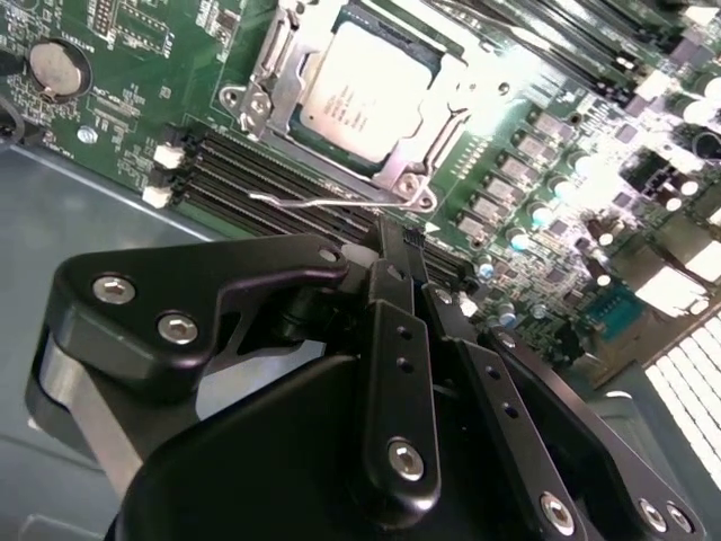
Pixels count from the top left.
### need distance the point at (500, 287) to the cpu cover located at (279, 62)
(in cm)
14.4 centimeters

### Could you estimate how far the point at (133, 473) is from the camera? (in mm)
61 millimeters

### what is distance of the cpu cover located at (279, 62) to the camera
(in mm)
169 millimeters

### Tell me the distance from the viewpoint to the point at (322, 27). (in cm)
16.1 centimeters

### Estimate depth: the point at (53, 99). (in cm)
18.4 centimeters

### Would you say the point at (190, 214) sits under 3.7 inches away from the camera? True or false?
false

